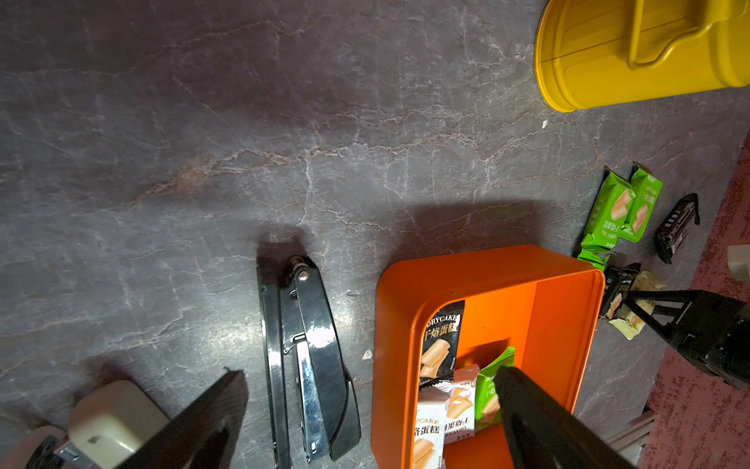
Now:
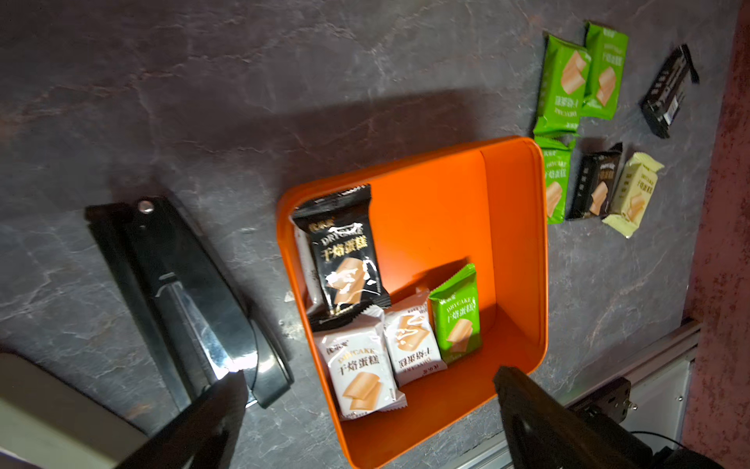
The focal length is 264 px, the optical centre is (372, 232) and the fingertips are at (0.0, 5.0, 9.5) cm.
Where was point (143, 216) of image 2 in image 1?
[297, 283]
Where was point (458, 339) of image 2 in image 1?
[488, 411]
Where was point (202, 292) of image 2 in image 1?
[321, 353]
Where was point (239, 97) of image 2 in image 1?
[380, 182]
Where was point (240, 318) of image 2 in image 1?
[340, 379]
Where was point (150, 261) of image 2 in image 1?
[290, 321]
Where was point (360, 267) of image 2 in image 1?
[445, 348]
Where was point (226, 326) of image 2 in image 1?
[328, 385]
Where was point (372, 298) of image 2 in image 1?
[444, 374]
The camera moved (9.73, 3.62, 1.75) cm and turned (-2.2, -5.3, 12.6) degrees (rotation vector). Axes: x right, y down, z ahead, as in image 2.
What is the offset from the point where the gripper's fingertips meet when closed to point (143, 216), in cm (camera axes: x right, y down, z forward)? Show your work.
Same point in image 1: (297, 283)
Lens distortion: small
Corrected for the turn = (297, 283) rotated by (2.2, 5.3, -12.6) degrees = (334, 284)
Disparity in x = 334 - 143 = 191 px
Pixels from centre = 334 - 372 = -38 px
Depth = (focal length * move right - pixels from centre * move ahead) / disparity = (264 * 9.73 - (-38) * 1.75) / 191 = (2568.72 - (-66.5)) / 191 = 2635.22 / 191 = 13.8 cm
Right of the camera = (x - centre x) * depth / focal length = (143 - 372) * 13.8 / 264 = -12.0 cm
Down from the camera = (y - centre y) * depth / focal length = (216 - 232) * 13.8 / 264 = -0.8 cm
Offset = (right, down, depth) - fingertips = (-12.0, -0.8, 13.8) - (0.0, 5.0, 9.5) = (-12.0, -5.8, 4.3) cm
Between the fingers? no
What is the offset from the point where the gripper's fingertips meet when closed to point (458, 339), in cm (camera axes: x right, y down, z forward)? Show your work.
Same point in image 1: (488, 411)
Lens distortion: small
Corrected for the turn = (488, 411) rotated by (2.2, 5.3, -12.6) degrees = (552, 373)
Disparity in x = 552 - 458 = 94 px
Pixels from centre = 552 - 372 = 180 px
Depth = (focal length * move right - pixels from centre * move ahead) / disparity = (264 * 9.73 - 180 * 1.75) / 94 = (2568.72 - 315) / 94 = 2253.72 / 94 = 24.0 cm
Right of the camera: about 7.9 cm
Down from the camera: about 9.1 cm
Offset = (right, down, depth) - fingertips = (7.9, 9.1, 24.0) - (0.0, 5.0, 9.5) = (7.9, 4.1, 14.5) cm
Between the fingers? no
